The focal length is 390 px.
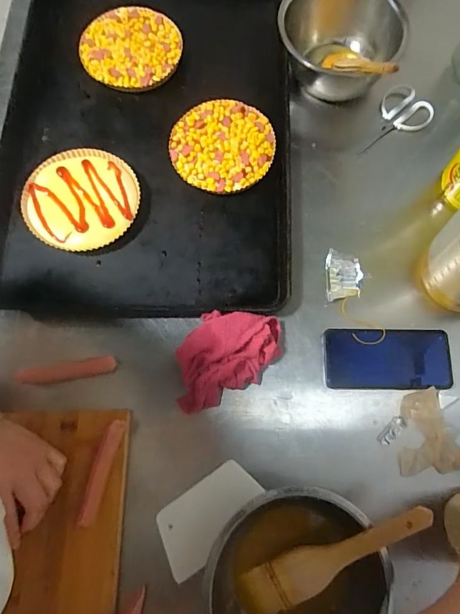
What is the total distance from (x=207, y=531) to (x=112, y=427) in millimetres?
159

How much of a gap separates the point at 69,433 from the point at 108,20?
23.30 inches

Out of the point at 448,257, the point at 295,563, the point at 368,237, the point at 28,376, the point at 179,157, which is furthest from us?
the point at 368,237

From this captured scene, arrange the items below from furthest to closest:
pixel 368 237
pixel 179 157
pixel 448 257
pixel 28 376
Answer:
pixel 368 237, pixel 179 157, pixel 28 376, pixel 448 257

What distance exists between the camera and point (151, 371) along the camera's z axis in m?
0.541

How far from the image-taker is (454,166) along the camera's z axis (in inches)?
20.05

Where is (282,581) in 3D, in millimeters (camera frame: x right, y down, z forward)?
(58, 292, 405)

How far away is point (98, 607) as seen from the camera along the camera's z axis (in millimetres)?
412

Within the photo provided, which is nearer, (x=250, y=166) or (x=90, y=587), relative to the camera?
(x=90, y=587)

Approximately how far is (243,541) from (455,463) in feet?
0.865

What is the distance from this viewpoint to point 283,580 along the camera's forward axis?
0.405 metres

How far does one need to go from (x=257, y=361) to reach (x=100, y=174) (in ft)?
1.103

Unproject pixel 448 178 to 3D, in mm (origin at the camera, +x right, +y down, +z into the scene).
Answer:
(308, -179, 521)

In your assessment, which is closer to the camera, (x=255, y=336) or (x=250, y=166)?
(x=255, y=336)

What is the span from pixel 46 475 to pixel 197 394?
178 millimetres

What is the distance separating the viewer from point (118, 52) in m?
0.611

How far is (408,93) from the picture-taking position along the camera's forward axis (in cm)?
58.1

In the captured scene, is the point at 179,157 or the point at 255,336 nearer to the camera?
the point at 255,336

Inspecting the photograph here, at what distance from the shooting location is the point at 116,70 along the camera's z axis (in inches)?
24.21

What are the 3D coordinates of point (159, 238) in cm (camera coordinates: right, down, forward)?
(-9.3, -9.5, 56.6)

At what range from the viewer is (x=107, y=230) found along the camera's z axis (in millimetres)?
540

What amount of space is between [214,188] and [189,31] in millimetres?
377

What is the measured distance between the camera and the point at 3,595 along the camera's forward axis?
0.266m
